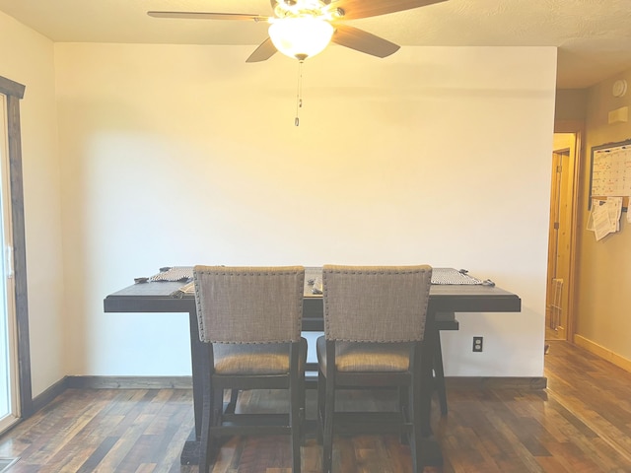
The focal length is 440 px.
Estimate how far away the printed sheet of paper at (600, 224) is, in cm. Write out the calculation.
Edge pixels: (597, 204), (602, 239)
Actual span ~ 30.8 cm
Apparent span = sqrt((602 - 597)**2 + (239 - 204)**2) = 35 px
Depth = focal length * actual span / apparent span = 440 * 30.8 / 35 = 387.2 cm
